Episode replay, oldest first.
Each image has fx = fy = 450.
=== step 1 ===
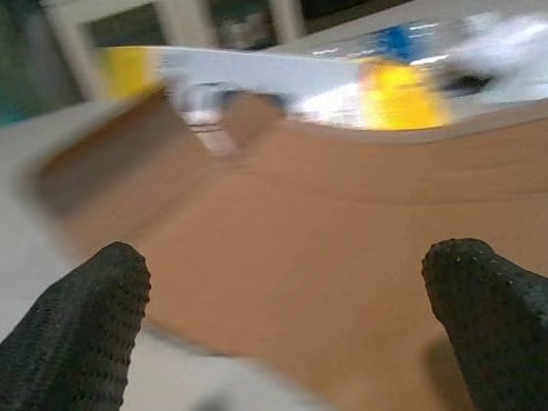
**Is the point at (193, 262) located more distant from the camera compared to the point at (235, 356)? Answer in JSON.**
{"value": true}

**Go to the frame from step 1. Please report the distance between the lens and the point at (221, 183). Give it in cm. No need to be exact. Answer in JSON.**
{"value_cm": 24}

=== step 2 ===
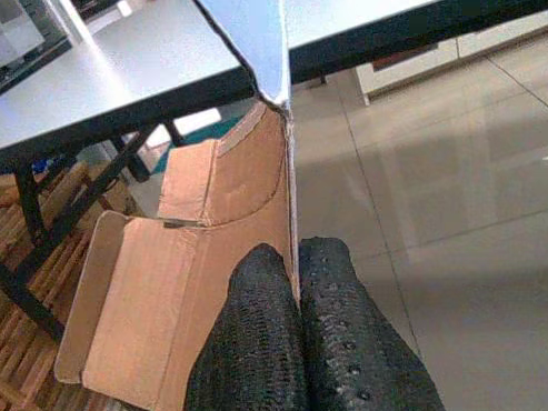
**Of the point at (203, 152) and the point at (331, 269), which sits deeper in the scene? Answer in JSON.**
{"value": "point at (203, 152)"}

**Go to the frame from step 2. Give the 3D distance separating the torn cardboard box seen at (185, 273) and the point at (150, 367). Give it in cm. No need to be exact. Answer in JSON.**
{"value_cm": 4}

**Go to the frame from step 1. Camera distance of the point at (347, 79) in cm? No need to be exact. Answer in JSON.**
{"value_cm": 32}

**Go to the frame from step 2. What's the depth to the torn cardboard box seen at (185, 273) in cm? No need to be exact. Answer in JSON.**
{"value_cm": 21}

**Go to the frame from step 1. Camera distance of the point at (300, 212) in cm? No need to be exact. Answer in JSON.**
{"value_cm": 21}

